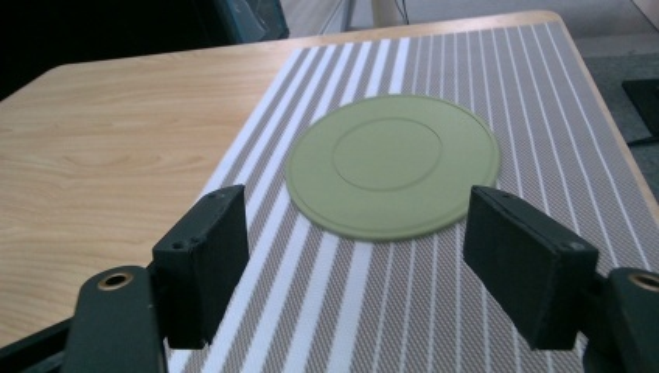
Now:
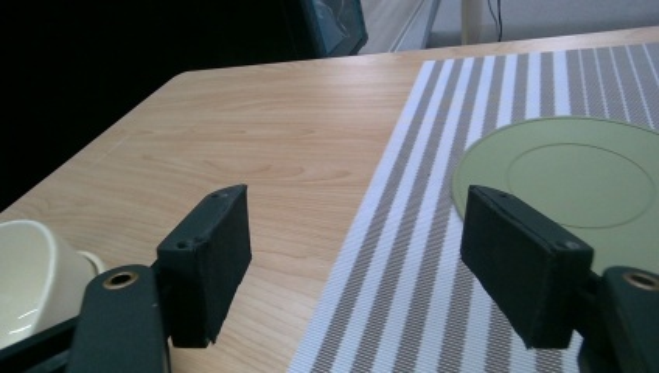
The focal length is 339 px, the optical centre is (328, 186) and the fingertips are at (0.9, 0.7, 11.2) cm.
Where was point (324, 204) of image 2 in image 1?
[171, 189]
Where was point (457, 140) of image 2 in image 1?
[304, 120]
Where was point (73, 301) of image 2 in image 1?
out of view
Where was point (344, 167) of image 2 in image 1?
[198, 152]
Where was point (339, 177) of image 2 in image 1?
[191, 163]
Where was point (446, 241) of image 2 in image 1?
[270, 221]
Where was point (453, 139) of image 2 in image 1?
[300, 119]
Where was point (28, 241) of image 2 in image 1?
out of view
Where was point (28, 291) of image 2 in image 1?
out of view
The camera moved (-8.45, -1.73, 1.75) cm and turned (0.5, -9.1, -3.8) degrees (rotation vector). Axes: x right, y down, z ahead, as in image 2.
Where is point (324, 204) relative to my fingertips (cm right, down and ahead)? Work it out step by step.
In image 1: (171, 189)
Lens distortion: small
Without the rotation = (171, 189) rotated by (-0.5, 9.1, 3.8) degrees = (232, 184)
Disparity in x = 232 - 324 = -92 px
Pixels from centre = 232 - 328 = -96 px
Depth = (focal length * move right - pixels from centre * move ahead) / disparity = (339 * (-8.45) - (-96) * 1.75) / (-92) = (-2864.55 - (-168)) / (-92) = -2696.55 / (-92) = 29.3 cm
Right of the camera = (x - centre x) * depth / focal length = (324 - 328) * 29.3 / 339 = -0.3 cm
Down from the camera = (y - centre y) * depth / focal length = (204 - 186) * 29.3 / 339 = 1.6 cm
From the fingertips = (right, down, depth) - fingertips = (-0.3, 1.6, 29.3) - (0.9, 0.7, 11.2) = (-1.2, 0.9, 18.1) cm
Between the fingers? no
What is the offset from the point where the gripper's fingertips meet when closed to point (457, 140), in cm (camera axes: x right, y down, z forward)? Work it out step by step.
In image 1: (304, 120)
Lens distortion: small
Without the rotation = (304, 120) rotated by (-0.5, 9.1, 3.8) degrees = (362, 123)
Disparity in x = 362 - 457 = -95 px
Pixels from centre = 362 - 328 = 34 px
Depth = (focal length * move right - pixels from centre * move ahead) / disparity = (339 * (-8.45) - 34 * 1.75) / (-95) = (-2864.55 - 59.5) / (-95) = -2924.05 / (-95) = 30.8 cm
Right of the camera = (x - centre x) * depth / focal length = (457 - 328) * 30.8 / 339 = 11.7 cm
Down from the camera = (y - centre y) * depth / focal length = (140 - 186) * 30.8 / 339 = -4.2 cm
From the fingertips = (right, down, depth) - fingertips = (11.7, -4.2, 30.8) - (0.9, 0.7, 11.2) = (10.8, -4.9, 19.6) cm
Between the fingers? no
